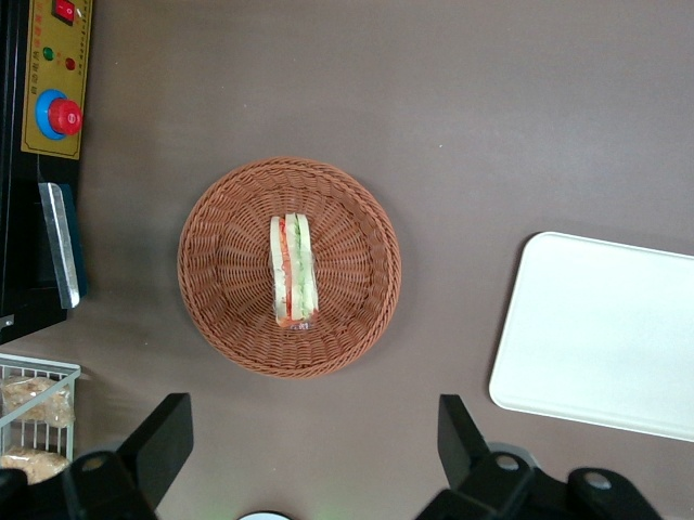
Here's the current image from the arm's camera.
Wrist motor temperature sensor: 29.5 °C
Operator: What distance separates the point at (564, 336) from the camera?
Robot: Approximately 59.9 centimeters
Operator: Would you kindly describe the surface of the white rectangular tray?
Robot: It looks smooth and plain, with no printed pattern.
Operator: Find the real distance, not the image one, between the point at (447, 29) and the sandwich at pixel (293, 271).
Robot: Approximately 36.7 centimeters
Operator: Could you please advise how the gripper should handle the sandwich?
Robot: Grip it gently to avoid squashing it
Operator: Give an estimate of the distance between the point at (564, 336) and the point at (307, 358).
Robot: Approximately 36.7 centimeters
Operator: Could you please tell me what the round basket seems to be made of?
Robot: Woven wicker
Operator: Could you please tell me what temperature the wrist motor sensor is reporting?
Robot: 29.5 °C
